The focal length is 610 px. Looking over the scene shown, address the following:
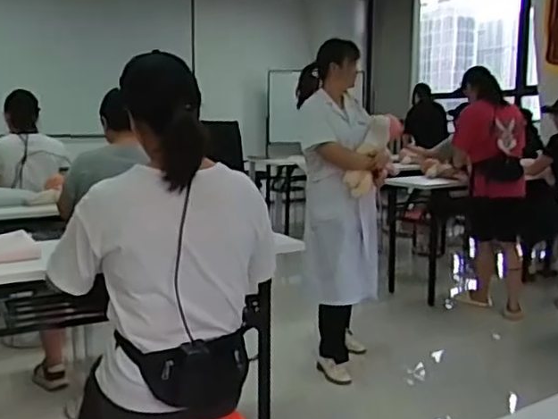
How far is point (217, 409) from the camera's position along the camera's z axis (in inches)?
51.34

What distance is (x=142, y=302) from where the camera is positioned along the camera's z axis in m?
1.249

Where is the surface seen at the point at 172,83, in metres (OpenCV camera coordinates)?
(-0.223, -0.264, 1.279)

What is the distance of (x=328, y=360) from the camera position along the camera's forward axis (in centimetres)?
258.8

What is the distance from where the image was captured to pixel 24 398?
2405 mm

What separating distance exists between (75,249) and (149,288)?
0.193 meters

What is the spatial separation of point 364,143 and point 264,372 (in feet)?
3.712

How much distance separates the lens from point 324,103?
255.2 centimetres

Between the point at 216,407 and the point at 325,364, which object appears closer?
the point at 216,407

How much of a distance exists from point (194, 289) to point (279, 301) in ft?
4.548

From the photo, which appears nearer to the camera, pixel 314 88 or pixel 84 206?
pixel 84 206

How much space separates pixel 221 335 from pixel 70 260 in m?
0.363

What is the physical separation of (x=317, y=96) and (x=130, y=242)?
150.5 cm

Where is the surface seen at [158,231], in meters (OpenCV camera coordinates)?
(-0.243, 0.045, 1.231)

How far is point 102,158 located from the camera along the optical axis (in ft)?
7.324

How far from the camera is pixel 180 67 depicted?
129.7 centimetres

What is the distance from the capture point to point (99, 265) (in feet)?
4.339

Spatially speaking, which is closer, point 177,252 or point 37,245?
point 177,252

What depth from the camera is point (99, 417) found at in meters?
1.371

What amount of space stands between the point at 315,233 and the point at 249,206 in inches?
54.70

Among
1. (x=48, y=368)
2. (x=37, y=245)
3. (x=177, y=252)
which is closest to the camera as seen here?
(x=177, y=252)

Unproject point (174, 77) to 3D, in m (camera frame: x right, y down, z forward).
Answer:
(-0.220, -0.278, 1.284)

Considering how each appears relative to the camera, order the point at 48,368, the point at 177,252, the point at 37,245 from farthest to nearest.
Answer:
1. the point at 48,368
2. the point at 37,245
3. the point at 177,252
